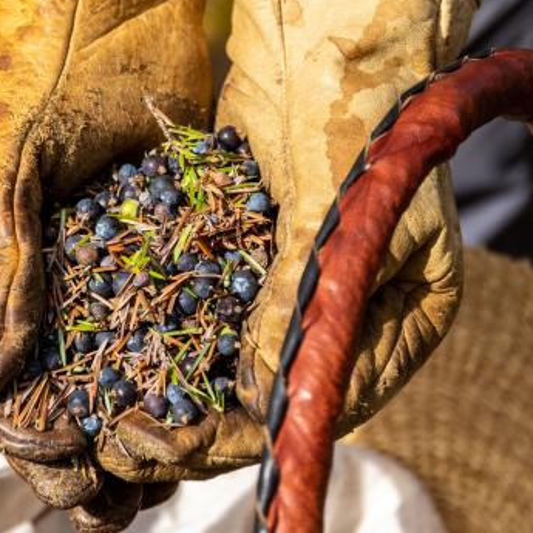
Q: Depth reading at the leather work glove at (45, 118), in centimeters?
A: Approximately 75.4 cm.
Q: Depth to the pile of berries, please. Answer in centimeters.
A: Somewhere near 73.0 cm.
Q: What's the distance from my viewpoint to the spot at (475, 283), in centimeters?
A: About 105.3 cm from the camera.
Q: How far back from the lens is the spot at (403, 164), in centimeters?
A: That's 63.2 cm.
